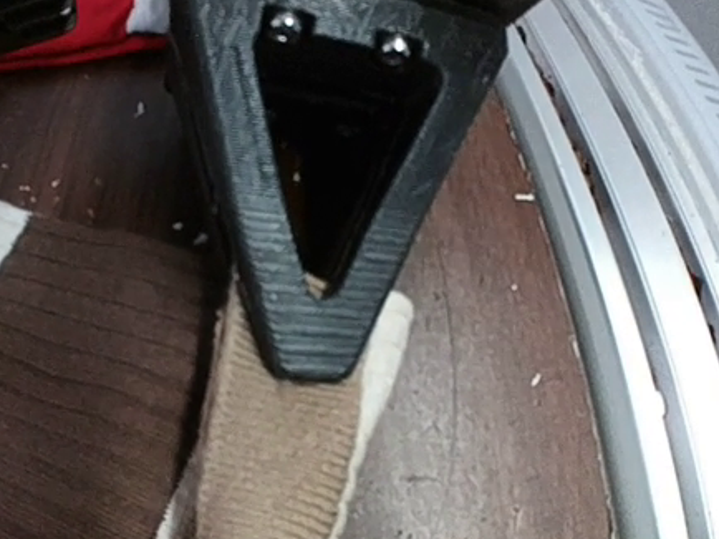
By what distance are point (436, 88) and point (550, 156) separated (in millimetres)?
89

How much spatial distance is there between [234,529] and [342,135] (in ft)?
0.271

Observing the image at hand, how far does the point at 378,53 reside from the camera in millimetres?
96

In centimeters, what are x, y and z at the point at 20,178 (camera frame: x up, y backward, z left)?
(2.7, -13.7, 9.6)

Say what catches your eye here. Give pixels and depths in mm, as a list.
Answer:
- metal rail (676, 372): 141 mm

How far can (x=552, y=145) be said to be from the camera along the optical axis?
17.9 centimetres

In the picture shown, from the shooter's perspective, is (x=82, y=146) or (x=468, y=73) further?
(x=82, y=146)

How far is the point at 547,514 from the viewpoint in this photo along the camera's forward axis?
0.115 m

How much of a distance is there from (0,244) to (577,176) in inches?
6.83

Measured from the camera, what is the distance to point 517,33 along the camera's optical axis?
0.692ft

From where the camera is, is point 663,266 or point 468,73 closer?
point 468,73

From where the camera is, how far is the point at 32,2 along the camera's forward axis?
8.8 centimetres

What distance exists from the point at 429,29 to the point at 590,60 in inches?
5.79

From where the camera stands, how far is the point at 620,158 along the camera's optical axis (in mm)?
182

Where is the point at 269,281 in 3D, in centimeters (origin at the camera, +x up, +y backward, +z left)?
(-0.2, -9.2, 1.5)

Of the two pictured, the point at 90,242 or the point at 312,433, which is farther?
the point at 90,242

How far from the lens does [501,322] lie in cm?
13.9

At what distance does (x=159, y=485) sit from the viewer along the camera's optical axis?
0.105 metres
